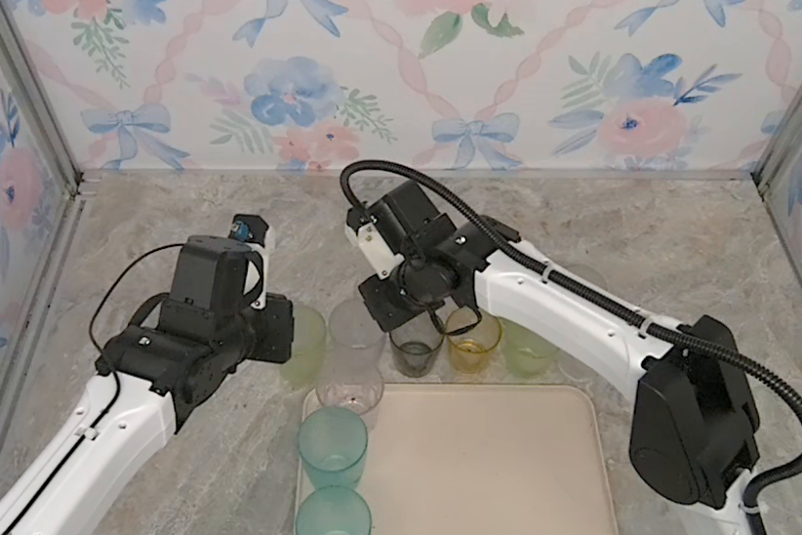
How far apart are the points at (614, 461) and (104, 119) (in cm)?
93.0
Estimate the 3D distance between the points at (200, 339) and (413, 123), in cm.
69.2
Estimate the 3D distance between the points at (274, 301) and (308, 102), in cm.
53.0
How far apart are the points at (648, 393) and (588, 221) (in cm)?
69.4
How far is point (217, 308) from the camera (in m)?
0.638
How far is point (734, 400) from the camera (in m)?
0.571
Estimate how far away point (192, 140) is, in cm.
123.7
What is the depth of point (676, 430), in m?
0.534
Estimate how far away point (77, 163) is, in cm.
126.8
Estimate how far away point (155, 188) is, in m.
1.233
